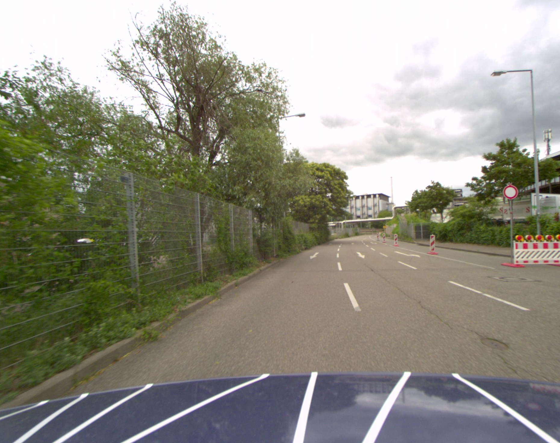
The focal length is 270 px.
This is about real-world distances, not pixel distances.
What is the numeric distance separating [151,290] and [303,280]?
529 cm

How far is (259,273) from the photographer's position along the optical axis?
1095 centimetres

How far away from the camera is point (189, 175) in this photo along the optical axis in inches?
317

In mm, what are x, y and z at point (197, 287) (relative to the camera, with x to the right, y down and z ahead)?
(-2084, 1702, 7387)

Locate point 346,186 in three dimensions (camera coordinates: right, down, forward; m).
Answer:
(10.49, -5.48, 41.93)

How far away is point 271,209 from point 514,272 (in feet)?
34.1

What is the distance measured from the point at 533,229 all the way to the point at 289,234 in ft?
53.3

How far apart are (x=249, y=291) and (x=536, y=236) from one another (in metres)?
18.6

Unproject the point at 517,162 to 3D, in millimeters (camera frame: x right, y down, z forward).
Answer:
(16904, -4245, 17746)

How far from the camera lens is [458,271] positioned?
9.46m

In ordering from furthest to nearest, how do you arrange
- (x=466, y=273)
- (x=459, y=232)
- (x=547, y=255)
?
(x=459, y=232)
(x=547, y=255)
(x=466, y=273)

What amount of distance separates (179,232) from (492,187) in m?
21.8

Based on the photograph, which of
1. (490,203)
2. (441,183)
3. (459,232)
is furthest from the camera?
(441,183)

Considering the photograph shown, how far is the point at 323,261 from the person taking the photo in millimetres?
14303

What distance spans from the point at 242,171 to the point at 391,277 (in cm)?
939

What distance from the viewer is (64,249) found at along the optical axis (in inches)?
289

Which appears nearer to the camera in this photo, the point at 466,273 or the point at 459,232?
the point at 466,273

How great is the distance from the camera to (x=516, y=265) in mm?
9942

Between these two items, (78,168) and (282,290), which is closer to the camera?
(78,168)

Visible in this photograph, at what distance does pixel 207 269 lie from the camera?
317 inches

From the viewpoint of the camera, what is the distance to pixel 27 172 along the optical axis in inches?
136

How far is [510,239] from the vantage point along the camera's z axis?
1772 centimetres

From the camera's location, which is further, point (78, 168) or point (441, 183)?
point (441, 183)
